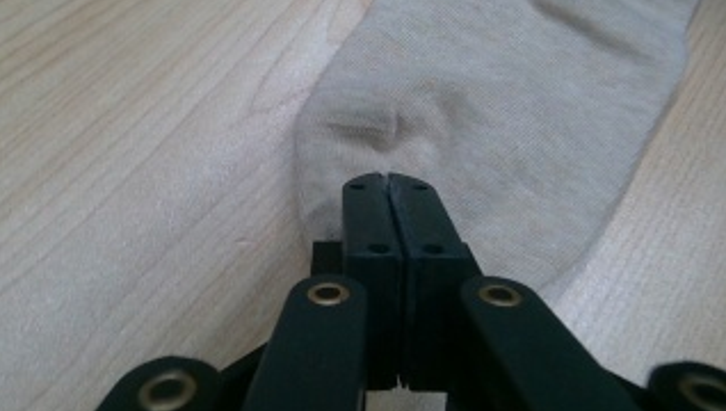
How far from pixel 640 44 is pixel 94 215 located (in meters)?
0.15

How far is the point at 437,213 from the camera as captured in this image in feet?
0.29

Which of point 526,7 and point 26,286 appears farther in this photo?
point 526,7

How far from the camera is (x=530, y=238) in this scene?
0.12 metres

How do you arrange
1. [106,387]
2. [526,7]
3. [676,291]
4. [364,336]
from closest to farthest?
[364,336]
[106,387]
[676,291]
[526,7]

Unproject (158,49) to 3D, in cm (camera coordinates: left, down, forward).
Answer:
(5.4, -4.2, 12.7)

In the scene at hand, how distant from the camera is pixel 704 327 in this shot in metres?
0.12

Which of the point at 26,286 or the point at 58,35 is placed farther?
the point at 58,35

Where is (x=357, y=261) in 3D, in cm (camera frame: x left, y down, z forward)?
(0.1, 0.8, 7.6)

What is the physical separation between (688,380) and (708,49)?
131 millimetres

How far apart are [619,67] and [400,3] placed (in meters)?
0.06

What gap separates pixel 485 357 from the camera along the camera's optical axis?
62 millimetres

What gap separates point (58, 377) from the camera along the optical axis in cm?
9.7

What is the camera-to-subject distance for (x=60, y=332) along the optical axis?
0.329 feet

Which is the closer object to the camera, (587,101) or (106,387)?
(106,387)

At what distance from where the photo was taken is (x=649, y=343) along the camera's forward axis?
0.382ft

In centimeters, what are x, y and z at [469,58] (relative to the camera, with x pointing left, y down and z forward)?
(-2.7, -3.8, 12.7)

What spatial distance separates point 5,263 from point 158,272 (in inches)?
1.30

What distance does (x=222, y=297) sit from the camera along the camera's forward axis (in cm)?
10.7

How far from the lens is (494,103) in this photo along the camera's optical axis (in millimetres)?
119

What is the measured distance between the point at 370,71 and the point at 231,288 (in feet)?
0.20

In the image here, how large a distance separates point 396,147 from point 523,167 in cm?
2.9

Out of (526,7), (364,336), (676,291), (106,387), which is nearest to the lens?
(364,336)
